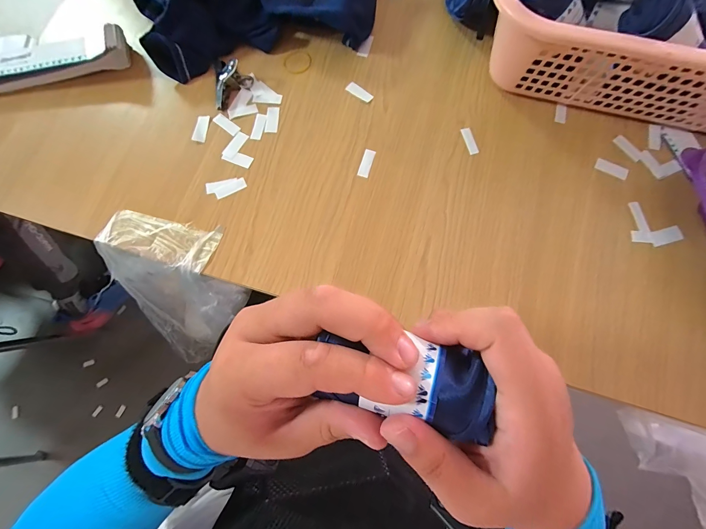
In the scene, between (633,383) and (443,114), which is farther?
(443,114)

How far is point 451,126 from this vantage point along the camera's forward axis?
0.359 metres

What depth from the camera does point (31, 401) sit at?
3.365 ft

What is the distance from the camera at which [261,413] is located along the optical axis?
0.536 feet

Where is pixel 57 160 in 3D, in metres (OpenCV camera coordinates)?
(-0.333, -0.117, 0.352)

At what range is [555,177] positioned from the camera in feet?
1.135

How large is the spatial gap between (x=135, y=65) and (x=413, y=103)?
348 mm

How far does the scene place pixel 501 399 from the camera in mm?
139

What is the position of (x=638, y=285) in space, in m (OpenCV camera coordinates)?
(0.288, 0.021, 0.314)

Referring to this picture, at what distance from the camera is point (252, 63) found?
0.384 m

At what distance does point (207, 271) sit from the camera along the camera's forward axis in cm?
32.2

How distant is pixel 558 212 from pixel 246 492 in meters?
0.434

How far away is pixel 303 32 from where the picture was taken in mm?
392

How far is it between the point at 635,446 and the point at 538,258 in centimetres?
40.0

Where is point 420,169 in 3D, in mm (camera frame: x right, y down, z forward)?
(75, -106, 345)

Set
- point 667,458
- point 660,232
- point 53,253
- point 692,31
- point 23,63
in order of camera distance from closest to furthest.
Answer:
1. point 692,31
2. point 660,232
3. point 23,63
4. point 667,458
5. point 53,253

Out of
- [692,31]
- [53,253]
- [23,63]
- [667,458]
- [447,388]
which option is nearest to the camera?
[447,388]

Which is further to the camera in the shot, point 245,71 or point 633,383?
point 245,71

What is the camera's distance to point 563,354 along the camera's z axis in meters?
0.296

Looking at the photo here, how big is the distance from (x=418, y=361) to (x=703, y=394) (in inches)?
13.20

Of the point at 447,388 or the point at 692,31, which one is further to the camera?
the point at 692,31

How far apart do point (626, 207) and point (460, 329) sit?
322 millimetres

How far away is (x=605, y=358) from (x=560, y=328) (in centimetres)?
4.8
